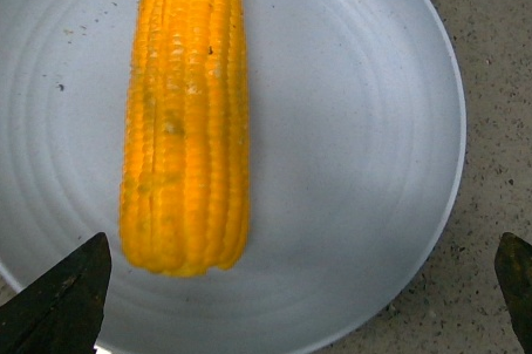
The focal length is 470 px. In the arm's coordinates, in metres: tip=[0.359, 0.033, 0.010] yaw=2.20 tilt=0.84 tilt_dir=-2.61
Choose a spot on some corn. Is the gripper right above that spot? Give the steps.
Corn: at (183, 188)
Spot straight below the gripper: (243, 267)
Gap right in the image ≈ -0.026 m
Gap up in the image ≈ 0.024 m
Image right, in the arm's axes = (cos(yaw), sin(yaw)) = (cos(2.20), sin(2.20)) = (-0.589, 0.808)
Image up, in the arm's axes = (-sin(yaw), cos(yaw)) = (-0.808, -0.589)
Move = gap right · image right + gap up · image up = -0.026 · (-0.589, 0.808) + 0.024 · (-0.808, -0.589) = (-0.004, -0.035) m
New position = tip + move = (0.359, 0.033) + (-0.004, -0.035) = (0.355, -0.002) m
Length of the move = √((-0.004)² + (-0.035)²) = 0.035 m
Lined up (within 0.02 m)? 0.035 ≥ 0.02, so no
